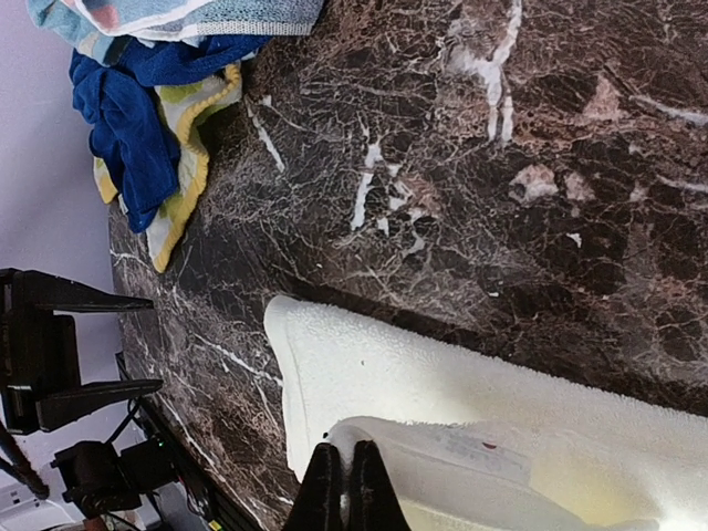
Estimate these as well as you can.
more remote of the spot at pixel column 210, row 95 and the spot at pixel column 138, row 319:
the spot at pixel column 138, row 319
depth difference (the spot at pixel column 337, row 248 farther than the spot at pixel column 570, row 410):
6.9 cm
